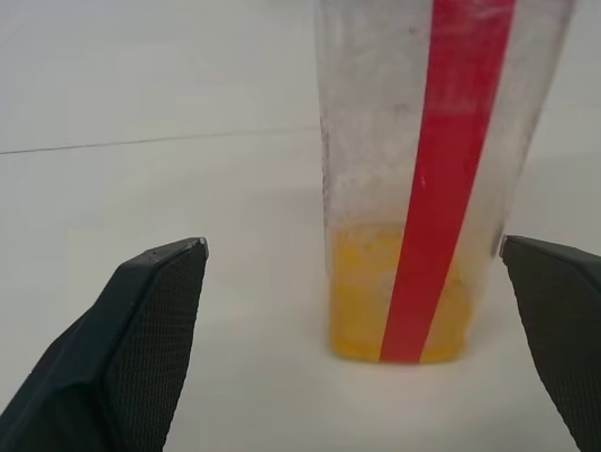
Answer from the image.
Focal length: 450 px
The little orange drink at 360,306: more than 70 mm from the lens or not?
yes
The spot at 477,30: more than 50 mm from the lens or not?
yes
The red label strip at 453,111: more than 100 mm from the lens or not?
no
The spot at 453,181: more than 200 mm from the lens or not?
no
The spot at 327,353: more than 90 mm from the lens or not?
yes
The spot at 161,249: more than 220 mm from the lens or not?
no
